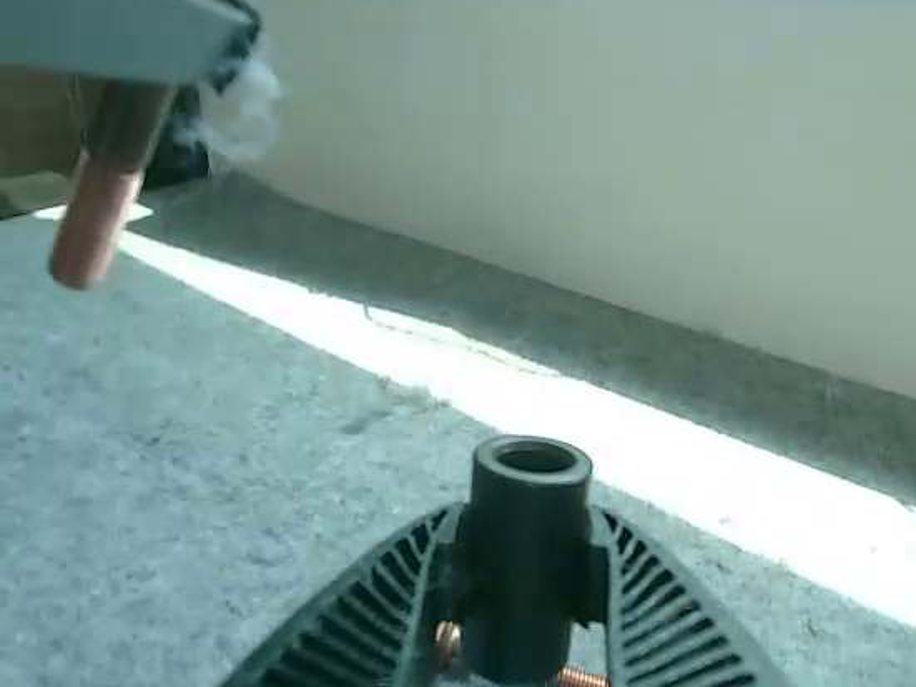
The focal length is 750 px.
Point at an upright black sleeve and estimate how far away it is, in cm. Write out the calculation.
Position in the image: (527, 538)
Edge pixels: (524, 436), (524, 682)
Size in the image = 682 - 436 = 246 px
Actual size ≈ 3.8 cm
Depth = focal length · actual size / size in the image = 750 · 3.8 / 246 = 11.6 cm
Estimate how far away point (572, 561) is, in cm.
11.2
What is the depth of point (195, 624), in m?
0.273
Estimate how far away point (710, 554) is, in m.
0.325
